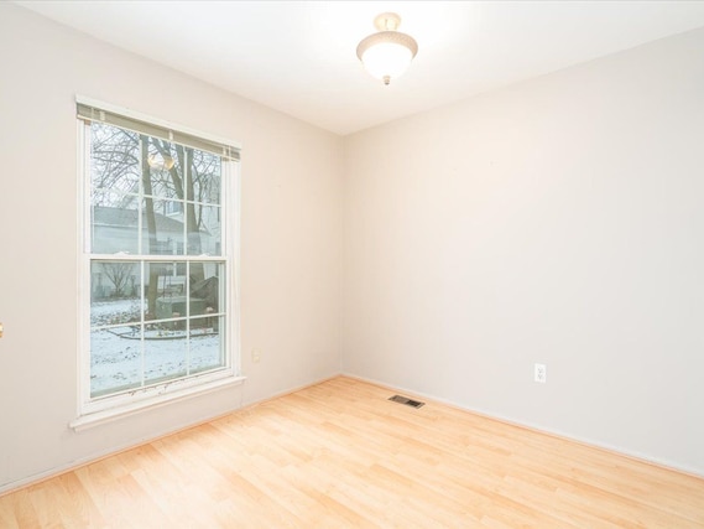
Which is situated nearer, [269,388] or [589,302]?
[589,302]

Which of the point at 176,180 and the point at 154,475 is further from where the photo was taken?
the point at 176,180

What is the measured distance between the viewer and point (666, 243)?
2.28m

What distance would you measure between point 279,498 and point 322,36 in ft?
8.87

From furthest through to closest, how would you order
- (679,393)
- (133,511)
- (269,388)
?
1. (269,388)
2. (679,393)
3. (133,511)

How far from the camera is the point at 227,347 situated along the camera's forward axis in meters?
3.08

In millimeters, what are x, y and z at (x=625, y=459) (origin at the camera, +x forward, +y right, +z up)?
(2354, 1744, -1239)

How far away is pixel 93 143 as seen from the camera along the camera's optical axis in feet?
7.61

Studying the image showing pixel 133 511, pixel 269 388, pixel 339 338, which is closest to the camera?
pixel 133 511

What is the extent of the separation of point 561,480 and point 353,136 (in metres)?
3.46

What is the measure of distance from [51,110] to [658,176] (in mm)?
3697

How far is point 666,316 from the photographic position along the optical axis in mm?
2287

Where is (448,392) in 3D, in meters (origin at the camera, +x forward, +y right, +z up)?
(3.26, 0.85, -1.13)

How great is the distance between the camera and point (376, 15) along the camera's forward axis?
2.11 meters

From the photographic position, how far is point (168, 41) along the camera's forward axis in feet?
7.76

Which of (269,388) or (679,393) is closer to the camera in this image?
(679,393)

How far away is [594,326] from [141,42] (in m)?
3.56

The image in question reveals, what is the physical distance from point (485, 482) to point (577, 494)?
47cm

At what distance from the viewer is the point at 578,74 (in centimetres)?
259

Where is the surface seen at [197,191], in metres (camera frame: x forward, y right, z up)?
(2.89, -1.22, 0.58)

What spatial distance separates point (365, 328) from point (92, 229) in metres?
2.55

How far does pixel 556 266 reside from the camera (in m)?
2.69

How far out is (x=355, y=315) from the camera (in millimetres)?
3991
